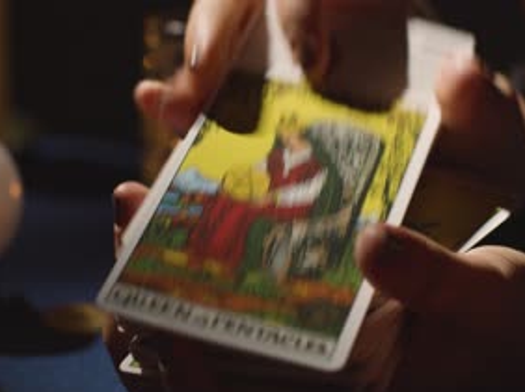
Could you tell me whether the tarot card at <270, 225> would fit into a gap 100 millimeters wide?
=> Yes.
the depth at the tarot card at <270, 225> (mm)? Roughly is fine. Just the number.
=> 429
